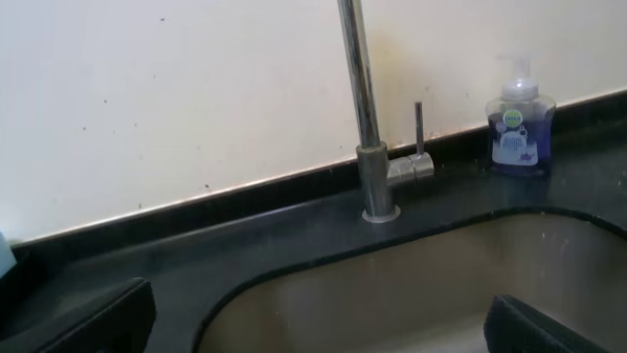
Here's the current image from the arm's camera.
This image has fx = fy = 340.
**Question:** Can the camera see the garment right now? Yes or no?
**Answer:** No.

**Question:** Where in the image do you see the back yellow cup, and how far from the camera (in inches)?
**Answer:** Not in view.

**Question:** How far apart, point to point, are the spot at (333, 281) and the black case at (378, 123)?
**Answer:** Black case not found.

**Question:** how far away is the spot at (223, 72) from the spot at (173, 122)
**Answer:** Around 3.8 inches.

